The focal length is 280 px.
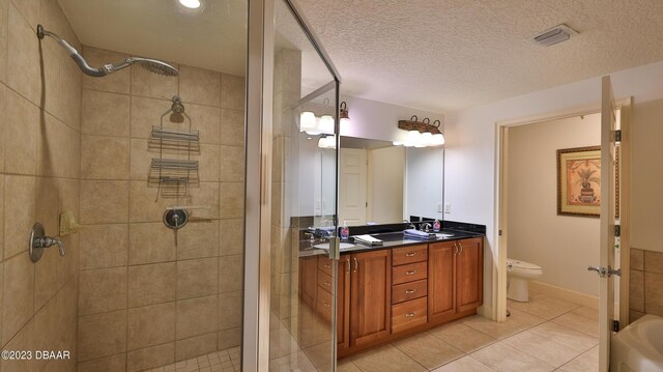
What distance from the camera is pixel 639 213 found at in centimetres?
205

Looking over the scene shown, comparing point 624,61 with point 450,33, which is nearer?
point 450,33

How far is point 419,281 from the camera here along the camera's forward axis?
2602mm

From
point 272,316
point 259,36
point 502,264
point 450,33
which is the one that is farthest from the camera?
point 502,264

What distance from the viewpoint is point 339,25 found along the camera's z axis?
1.63 metres

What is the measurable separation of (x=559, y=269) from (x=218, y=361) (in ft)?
13.1

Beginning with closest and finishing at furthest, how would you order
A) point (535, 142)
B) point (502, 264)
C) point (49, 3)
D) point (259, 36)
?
1. point (259, 36)
2. point (49, 3)
3. point (502, 264)
4. point (535, 142)

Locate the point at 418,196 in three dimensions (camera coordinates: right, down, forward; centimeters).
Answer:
(103, 12, 333)

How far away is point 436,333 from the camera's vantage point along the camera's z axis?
266 centimetres

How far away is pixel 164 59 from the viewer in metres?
1.69

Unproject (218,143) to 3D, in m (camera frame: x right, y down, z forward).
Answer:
(-0.74, -0.28, 1.81)

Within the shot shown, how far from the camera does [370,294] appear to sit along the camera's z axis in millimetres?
2318

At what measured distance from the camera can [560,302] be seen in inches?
133

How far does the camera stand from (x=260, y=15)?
81cm

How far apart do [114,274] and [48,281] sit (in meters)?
0.51

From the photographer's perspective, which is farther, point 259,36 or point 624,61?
point 624,61

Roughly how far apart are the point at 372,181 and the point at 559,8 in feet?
6.28

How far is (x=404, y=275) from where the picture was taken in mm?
2516

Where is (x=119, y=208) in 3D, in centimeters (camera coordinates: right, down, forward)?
(-133, 14, 174)

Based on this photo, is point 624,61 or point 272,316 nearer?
point 272,316

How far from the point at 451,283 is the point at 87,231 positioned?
3.00 m

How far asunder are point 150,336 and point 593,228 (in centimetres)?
449

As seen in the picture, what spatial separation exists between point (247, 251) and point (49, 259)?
1.13 m
